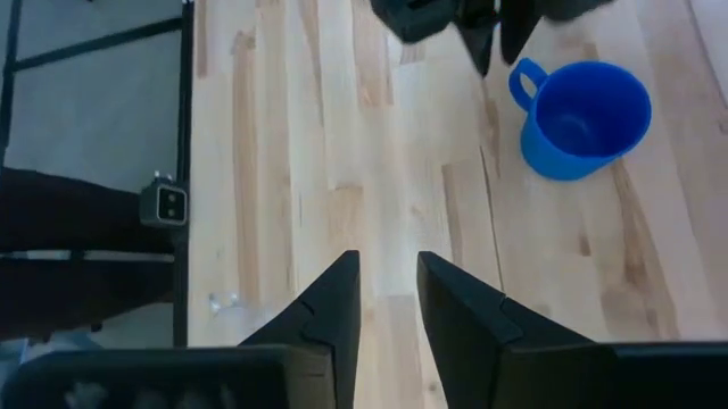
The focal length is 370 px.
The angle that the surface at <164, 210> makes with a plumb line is 12°.
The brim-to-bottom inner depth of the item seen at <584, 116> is 90 mm.
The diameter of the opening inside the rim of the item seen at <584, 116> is 81 mm.
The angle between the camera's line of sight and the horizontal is 74°.
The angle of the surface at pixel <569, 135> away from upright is 86°.
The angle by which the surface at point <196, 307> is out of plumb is 90°.
